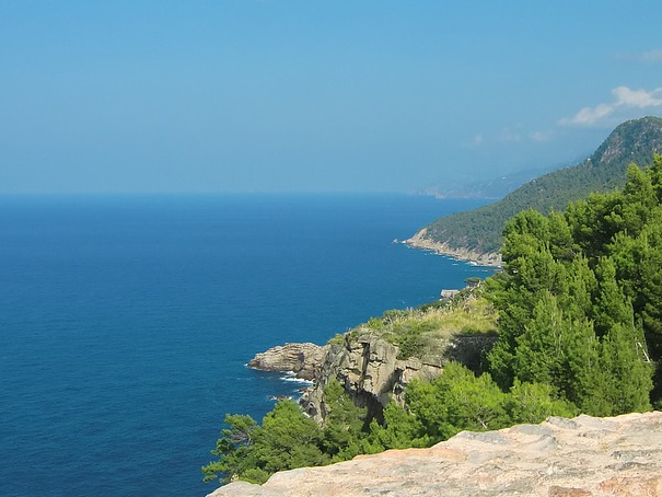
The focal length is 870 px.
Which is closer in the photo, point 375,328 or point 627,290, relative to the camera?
point 627,290

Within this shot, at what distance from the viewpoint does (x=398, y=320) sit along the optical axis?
32031mm

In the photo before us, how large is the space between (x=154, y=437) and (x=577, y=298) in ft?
96.7

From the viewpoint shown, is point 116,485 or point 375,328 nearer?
point 375,328

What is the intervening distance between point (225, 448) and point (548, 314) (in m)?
15.1

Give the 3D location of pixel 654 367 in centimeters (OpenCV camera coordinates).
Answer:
(636, 233, 1641)

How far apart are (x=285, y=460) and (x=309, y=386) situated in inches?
985

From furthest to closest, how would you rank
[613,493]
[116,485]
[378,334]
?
[116,485], [378,334], [613,493]

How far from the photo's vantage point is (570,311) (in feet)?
57.0

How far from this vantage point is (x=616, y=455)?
3.20m

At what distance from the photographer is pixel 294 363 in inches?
2202

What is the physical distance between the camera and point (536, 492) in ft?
9.47

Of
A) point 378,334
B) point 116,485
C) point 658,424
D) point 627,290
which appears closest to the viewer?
point 658,424

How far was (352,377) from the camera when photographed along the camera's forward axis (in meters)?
29.3

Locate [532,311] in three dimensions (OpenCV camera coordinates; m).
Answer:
(4.31, 1.35, 18.23)

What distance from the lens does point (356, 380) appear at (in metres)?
28.9

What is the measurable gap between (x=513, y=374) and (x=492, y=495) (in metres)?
13.9

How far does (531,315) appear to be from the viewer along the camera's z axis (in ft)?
59.2

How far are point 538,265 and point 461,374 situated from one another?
12.2ft

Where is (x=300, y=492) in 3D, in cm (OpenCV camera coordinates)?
(-10, 87, 312)

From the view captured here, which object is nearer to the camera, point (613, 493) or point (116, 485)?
point (613, 493)

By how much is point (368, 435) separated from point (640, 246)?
8860 millimetres

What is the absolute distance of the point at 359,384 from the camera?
28530 millimetres
